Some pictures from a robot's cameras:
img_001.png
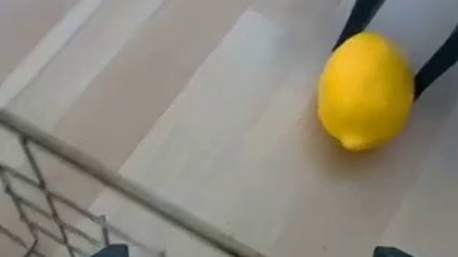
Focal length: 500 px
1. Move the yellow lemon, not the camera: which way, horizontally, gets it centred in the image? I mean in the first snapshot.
left
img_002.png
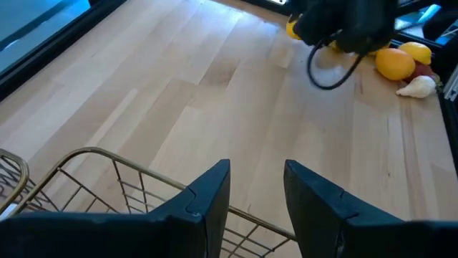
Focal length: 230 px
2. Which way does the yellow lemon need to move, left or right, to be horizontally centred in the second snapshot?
left
